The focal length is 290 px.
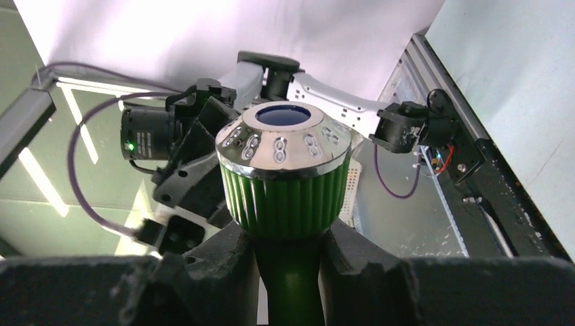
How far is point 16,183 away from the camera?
5.049ft

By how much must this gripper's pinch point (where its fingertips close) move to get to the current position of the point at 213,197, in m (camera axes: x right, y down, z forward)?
(-0.069, 0.013, 0.118)

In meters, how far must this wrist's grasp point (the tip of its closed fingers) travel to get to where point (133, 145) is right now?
0.224

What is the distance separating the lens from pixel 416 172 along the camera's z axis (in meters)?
0.644

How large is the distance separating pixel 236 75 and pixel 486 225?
1.580 feet

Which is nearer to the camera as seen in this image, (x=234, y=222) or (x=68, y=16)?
(x=234, y=222)

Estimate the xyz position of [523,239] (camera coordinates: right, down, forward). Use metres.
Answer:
(0.317, 0.103, 0.391)

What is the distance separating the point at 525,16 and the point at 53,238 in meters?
2.604

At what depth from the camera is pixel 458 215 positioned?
506 millimetres

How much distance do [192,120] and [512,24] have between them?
1.661 feet

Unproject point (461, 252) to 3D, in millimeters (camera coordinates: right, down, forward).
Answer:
(291, 152, 490)

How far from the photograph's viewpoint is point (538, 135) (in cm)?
39.2

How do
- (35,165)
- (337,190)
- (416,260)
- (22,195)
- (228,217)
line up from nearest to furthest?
(416,260), (337,190), (228,217), (35,165), (22,195)

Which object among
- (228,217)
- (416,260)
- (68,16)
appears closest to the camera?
(416,260)

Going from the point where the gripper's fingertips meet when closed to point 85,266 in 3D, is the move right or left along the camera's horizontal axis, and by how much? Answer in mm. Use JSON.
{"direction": "left", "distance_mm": 23}

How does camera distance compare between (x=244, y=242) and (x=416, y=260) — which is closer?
(x=416, y=260)

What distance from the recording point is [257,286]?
0.341 feet

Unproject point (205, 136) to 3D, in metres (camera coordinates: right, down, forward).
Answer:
(-0.069, -0.022, 0.240)

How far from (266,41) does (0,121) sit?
608 mm

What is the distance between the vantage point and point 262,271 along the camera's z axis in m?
0.098

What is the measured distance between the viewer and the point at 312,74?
0.814 metres

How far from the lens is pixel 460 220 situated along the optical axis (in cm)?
50.0

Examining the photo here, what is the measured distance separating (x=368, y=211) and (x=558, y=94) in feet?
1.781

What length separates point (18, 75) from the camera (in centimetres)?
105.7

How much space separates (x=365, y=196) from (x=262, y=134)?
0.854m

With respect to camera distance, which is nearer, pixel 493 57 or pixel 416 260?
pixel 416 260

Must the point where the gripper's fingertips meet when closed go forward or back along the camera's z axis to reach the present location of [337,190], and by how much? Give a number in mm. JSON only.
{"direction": "back", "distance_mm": 64}
